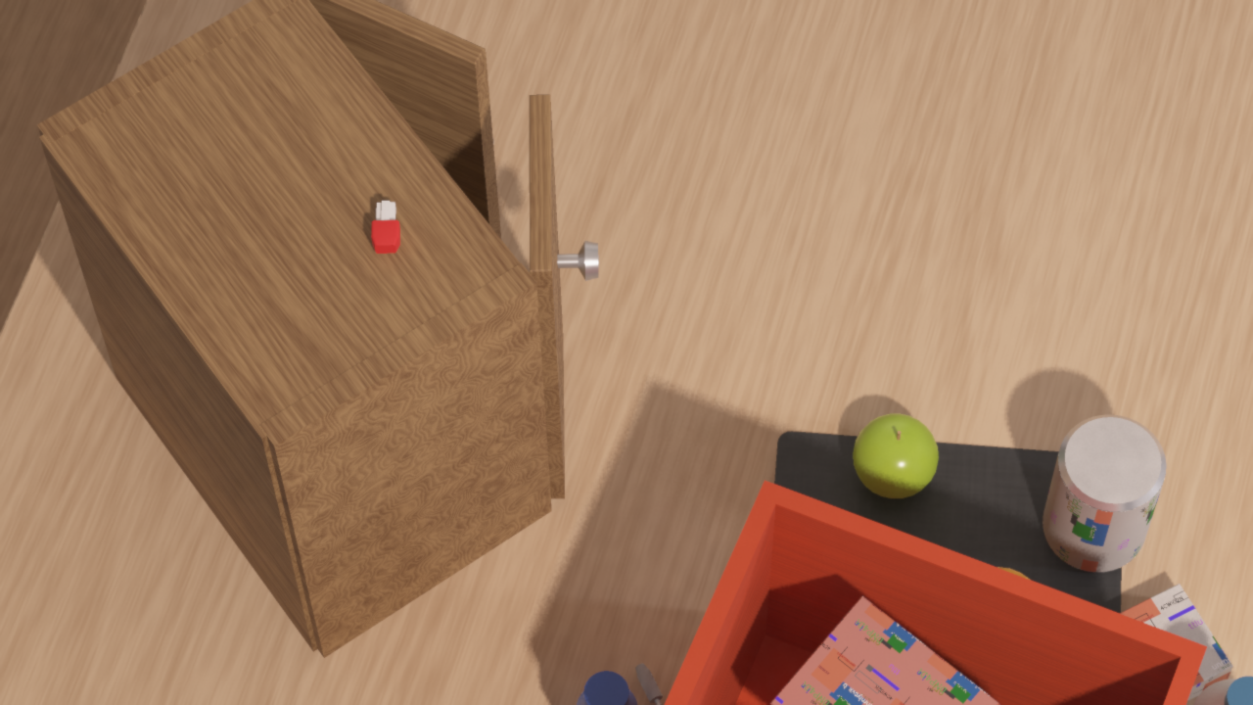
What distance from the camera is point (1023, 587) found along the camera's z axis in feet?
6.770

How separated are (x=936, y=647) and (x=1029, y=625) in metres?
0.106

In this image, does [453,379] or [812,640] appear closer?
[453,379]

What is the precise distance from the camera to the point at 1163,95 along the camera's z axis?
249.6 cm

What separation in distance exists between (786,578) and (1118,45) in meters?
0.581

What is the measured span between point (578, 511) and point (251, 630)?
24.8 centimetres

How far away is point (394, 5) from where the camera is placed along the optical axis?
100.02 inches

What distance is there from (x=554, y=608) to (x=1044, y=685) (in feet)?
1.179

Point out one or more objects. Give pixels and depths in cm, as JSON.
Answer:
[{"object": "can", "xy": [1103, 493], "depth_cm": 221.5}]

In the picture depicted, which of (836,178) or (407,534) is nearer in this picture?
(407,534)

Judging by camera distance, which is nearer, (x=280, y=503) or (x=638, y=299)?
(x=280, y=503)

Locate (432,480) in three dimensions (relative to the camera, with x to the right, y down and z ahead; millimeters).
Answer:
(-130, 85, 2167)

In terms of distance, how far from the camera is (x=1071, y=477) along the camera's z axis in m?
2.221

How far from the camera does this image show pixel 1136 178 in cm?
246.2

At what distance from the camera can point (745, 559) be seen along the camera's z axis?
6.804ft

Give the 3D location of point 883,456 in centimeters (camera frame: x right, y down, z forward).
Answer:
(18.2, 7.4, 229.4)

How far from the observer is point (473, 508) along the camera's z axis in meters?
2.245

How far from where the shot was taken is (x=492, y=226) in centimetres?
230.7
